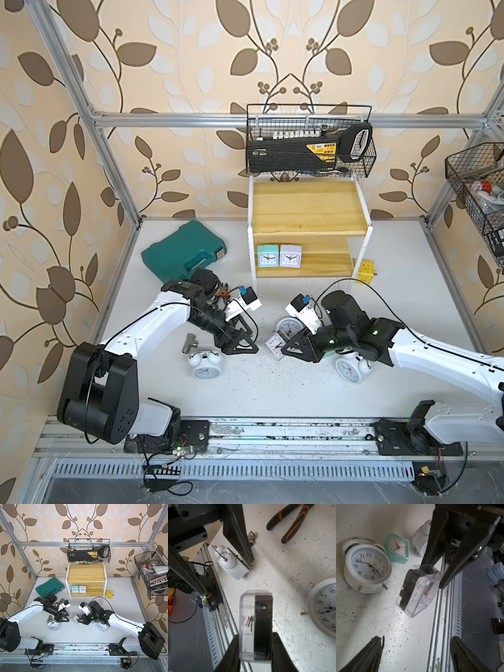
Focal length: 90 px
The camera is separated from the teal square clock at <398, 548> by 24.9 cm.
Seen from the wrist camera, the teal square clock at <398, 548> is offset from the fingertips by 4.7 cm left.
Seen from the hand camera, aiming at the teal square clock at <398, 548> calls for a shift up.
